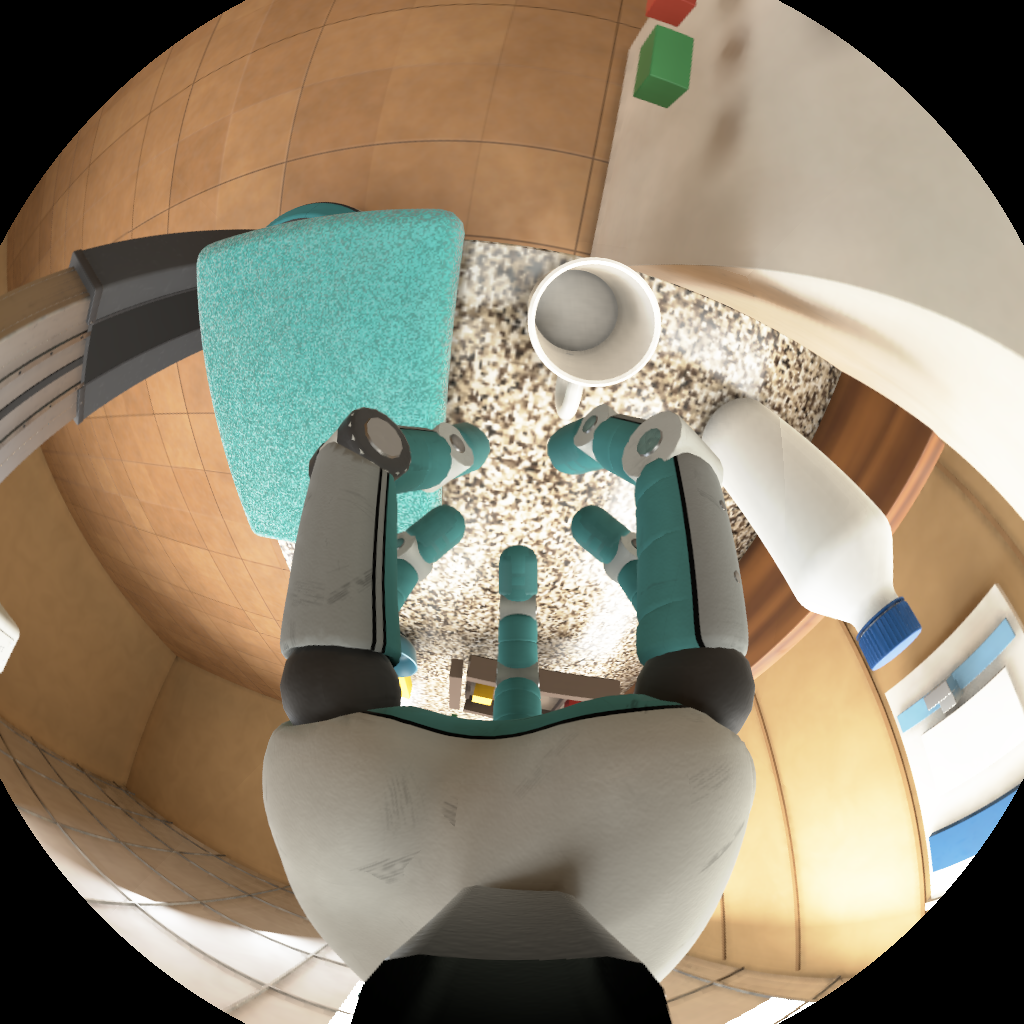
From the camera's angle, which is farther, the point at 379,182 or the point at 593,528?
the point at 379,182

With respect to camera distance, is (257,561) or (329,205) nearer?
(329,205)

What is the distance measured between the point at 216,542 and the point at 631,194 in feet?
8.840

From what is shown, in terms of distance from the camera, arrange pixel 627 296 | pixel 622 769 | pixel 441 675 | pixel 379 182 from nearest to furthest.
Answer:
pixel 622 769 < pixel 627 296 < pixel 441 675 < pixel 379 182

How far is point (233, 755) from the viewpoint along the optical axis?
287.0 cm

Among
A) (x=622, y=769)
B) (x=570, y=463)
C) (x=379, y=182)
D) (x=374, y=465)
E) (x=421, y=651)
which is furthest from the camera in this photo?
(x=379, y=182)

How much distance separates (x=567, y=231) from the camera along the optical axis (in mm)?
826

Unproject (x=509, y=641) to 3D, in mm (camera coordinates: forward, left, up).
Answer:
(143, 1, -56)

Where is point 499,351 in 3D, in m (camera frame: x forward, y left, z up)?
(0.267, 0.010, 0.133)

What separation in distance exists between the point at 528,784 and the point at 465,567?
1.333ft

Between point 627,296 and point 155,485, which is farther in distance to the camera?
point 155,485

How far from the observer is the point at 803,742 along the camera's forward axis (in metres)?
1.103

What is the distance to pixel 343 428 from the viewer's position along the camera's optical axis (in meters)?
0.064

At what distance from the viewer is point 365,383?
0.239 m

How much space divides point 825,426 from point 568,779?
446 mm

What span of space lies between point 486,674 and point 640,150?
3.489 ft

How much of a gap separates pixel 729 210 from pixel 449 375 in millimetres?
366

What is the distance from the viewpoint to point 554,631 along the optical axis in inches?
20.38

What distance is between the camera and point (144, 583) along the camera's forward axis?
2.233 m

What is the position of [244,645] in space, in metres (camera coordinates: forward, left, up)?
(2.677, 2.778, -1.387)

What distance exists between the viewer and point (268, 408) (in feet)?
0.809

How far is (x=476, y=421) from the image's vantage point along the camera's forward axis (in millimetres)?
308

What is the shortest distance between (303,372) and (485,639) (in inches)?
18.08
